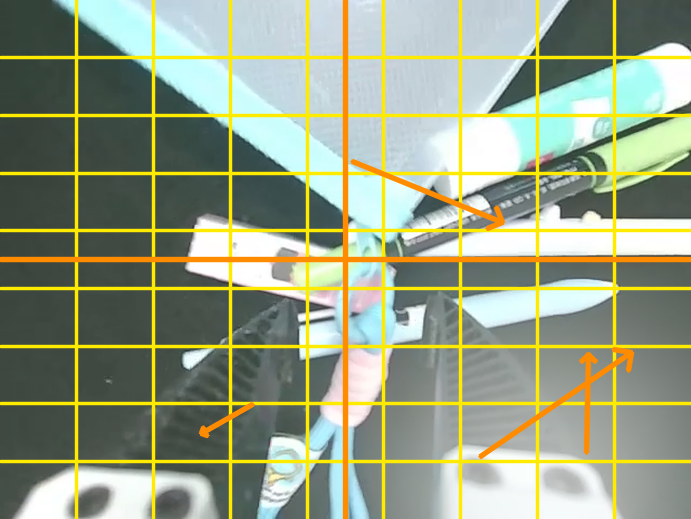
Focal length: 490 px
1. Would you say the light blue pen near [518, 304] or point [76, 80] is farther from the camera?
The light blue pen near [518, 304].
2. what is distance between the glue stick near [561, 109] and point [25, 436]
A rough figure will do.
Roughly 199 mm.
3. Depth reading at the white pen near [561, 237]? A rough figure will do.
Roughly 162 mm.
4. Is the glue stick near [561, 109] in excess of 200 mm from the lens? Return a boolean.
False
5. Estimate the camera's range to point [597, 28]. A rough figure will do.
Roughly 156 mm.
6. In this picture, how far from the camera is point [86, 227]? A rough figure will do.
Roughly 150 mm.
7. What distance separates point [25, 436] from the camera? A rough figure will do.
Roughly 161 mm.
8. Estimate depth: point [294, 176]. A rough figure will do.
Roughly 154 mm.
